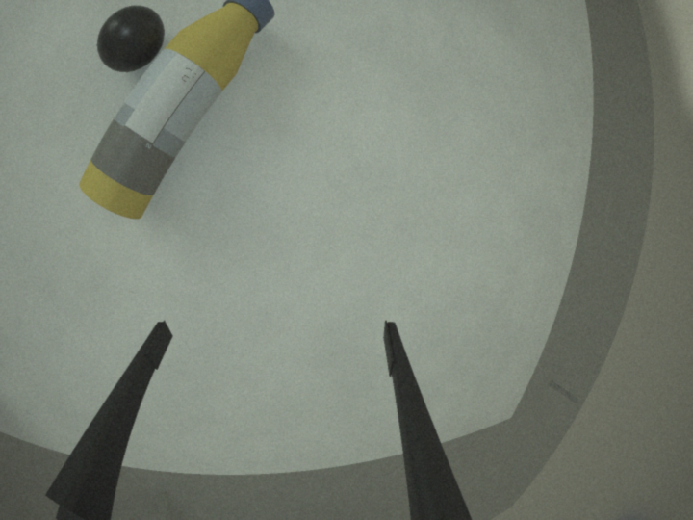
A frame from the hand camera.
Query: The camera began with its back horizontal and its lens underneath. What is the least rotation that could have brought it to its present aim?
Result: 25 deg
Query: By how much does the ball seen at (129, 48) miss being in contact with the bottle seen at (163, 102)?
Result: 0.7 cm
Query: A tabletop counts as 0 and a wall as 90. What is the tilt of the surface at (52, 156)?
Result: 0 deg
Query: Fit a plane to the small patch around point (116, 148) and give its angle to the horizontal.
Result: 8 deg
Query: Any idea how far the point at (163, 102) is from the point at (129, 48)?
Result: 4.6 cm
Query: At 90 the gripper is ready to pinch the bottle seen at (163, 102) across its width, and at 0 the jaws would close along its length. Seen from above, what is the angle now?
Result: 52 deg
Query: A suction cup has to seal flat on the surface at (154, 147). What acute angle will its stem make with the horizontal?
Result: 51 deg
